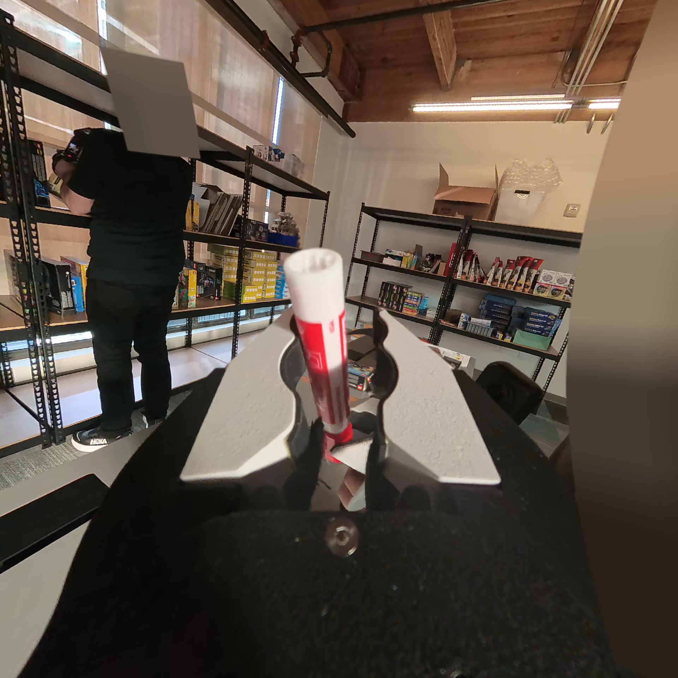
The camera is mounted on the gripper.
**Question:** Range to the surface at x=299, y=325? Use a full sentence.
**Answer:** The picture puts the surface at x=299, y=325 at a depth of 0.10 m.

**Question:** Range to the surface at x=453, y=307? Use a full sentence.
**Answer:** The picture puts the surface at x=453, y=307 at a depth of 3.76 m.

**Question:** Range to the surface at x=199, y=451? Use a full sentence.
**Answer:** The picture puts the surface at x=199, y=451 at a depth of 0.07 m.

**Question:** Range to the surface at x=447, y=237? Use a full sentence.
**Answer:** The picture puts the surface at x=447, y=237 at a depth of 3.64 m.

